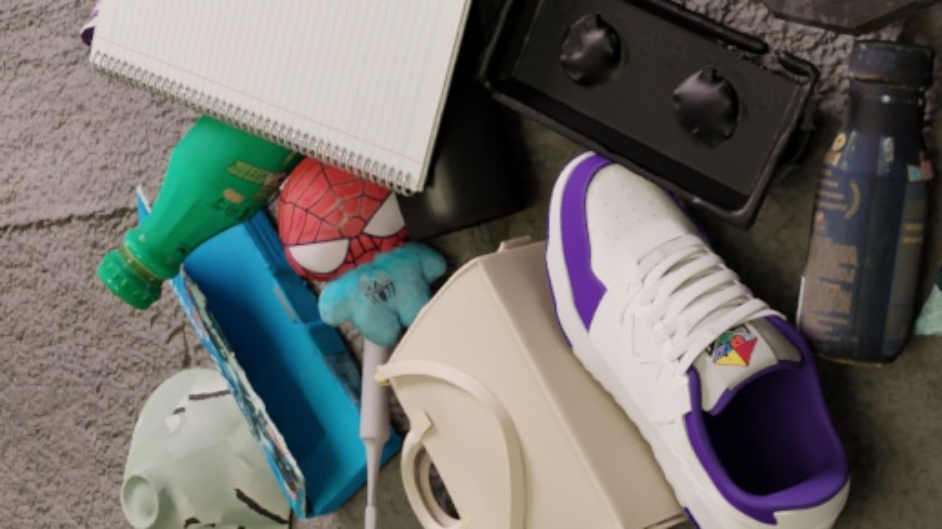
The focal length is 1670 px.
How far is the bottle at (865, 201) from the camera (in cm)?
83.4
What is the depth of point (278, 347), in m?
1.079
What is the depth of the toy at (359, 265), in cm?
103.8
